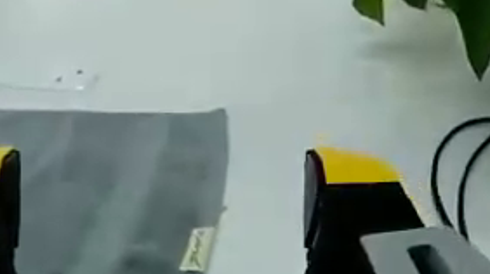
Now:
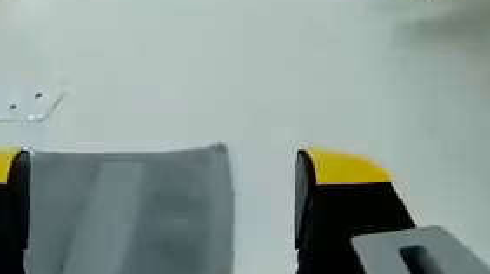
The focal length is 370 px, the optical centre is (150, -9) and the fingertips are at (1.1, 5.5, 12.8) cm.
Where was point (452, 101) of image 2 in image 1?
[383, 100]
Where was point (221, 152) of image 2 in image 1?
[222, 115]
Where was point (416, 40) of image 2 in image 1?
[369, 57]
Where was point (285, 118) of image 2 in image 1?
[268, 100]
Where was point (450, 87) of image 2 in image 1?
[384, 91]
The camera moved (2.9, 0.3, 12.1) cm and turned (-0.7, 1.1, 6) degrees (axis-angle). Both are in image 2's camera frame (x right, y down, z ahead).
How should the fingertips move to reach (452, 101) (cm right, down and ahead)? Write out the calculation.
Match in image 1: (383, 100)
Lens distortion: too large to triangulate
Depth ~ 17.5 cm
Right of the camera ~ 20.1 cm
Down from the camera ~ 7.4 cm
Offset = (right, down, depth) - fingertips = (20.1, 7.4, 17.5) - (1.1, 5.5, 12.8) = (19.0, 1.9, 4.7) cm
If I closed now, would that point be between the fingertips? no
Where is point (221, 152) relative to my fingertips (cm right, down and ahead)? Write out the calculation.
Match in image 1: (222, 115)
Lens distortion: too large to triangulate
Depth ~ 23.4 cm
Right of the camera ~ 4.9 cm
Down from the camera ~ 11.1 cm
Offset = (right, down, depth) - fingertips = (4.9, 11.1, 23.4) - (1.1, 5.5, 12.8) = (3.8, 5.6, 10.6) cm
If I closed now, would that point be between the fingertips? no
